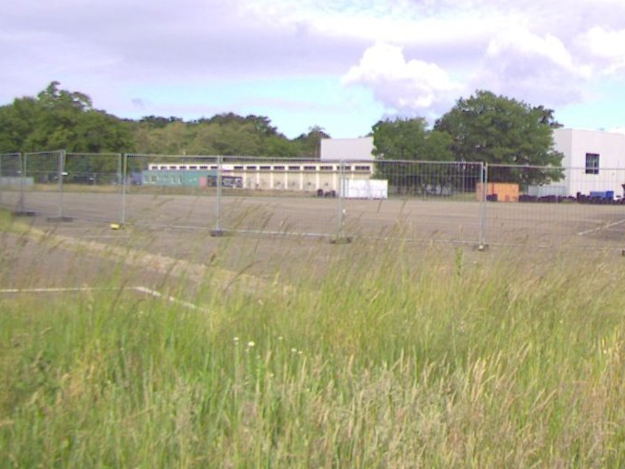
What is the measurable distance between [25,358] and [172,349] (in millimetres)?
719

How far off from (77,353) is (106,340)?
66 cm

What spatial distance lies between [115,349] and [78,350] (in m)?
0.45

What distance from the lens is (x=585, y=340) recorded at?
18.1 ft

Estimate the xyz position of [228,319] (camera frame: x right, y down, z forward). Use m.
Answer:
(-0.53, 0.55, 6.31)

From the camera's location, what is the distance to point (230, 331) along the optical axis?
5.98 m

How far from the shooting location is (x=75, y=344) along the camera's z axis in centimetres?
478

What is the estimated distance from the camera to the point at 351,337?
213 inches

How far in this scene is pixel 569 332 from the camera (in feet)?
16.9

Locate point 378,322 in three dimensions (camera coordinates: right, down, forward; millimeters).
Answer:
(411, 504, 5375)

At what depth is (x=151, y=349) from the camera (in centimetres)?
493

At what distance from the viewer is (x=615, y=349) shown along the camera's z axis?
6.09m

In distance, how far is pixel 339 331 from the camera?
5.26 meters

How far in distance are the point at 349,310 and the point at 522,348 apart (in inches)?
70.8

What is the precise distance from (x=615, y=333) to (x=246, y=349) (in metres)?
2.29

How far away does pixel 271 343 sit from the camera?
202 inches

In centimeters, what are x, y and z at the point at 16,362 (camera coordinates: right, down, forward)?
(-148, 63, 501)
